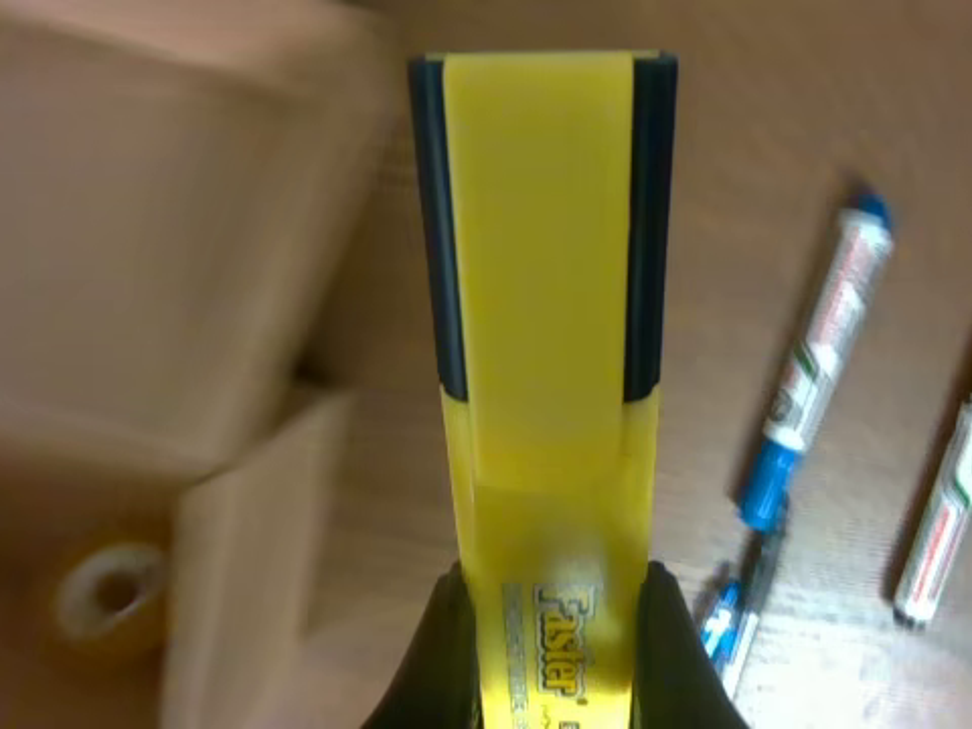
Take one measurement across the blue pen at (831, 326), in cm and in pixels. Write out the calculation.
True span ≈ 15.1 cm
Edges: (758, 531), (878, 198)
Apparent span = √((878 − 758)² + (531 − 198)²) = 354 px
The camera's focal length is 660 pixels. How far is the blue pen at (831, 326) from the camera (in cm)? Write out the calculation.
Distance = focal length × true span ÷ apparent span = 660 × 15.1 ÷ 354 = 28.2 cm
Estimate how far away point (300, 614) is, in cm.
32.0
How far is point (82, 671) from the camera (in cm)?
26.2
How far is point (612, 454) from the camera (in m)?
0.07
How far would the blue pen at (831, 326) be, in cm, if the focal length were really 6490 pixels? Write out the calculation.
Distance = focal length × true span ÷ apparent span = 6490 × 15.1 ÷ 354 = 276.8 cm
